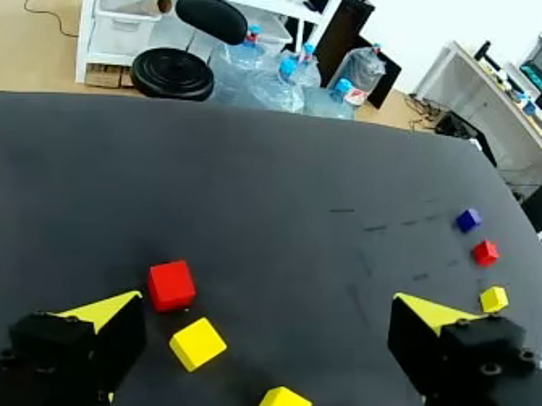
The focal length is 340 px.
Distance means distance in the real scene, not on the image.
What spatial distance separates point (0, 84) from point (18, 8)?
0.855 metres

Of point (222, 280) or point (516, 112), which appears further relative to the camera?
point (516, 112)

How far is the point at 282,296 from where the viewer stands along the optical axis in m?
0.321

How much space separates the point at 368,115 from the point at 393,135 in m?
1.679

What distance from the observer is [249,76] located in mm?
1290

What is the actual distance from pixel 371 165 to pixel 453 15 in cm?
244.8

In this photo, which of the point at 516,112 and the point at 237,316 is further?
the point at 516,112

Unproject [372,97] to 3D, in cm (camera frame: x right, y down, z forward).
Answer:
(73.3, -74.2, 227.8)

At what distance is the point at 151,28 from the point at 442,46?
2.274 meters

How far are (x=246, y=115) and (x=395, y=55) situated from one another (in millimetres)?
2391

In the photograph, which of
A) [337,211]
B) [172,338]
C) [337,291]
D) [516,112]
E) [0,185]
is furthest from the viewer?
[516,112]

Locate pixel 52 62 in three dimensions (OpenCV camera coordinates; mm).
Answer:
(-1113, -691, 1360)

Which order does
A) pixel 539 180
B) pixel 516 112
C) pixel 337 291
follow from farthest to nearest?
pixel 539 180 → pixel 516 112 → pixel 337 291

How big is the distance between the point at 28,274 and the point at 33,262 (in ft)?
0.037

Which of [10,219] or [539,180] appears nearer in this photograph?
[10,219]

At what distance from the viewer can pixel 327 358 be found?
298 millimetres

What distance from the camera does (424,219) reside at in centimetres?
49.7

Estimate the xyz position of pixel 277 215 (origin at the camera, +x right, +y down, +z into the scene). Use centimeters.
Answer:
(0.7, 1.4, 38.0)

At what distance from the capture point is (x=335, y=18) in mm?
1681

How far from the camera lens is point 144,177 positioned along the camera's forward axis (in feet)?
1.104

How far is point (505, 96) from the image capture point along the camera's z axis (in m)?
2.008

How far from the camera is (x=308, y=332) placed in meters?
0.307

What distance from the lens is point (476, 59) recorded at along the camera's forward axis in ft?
7.046
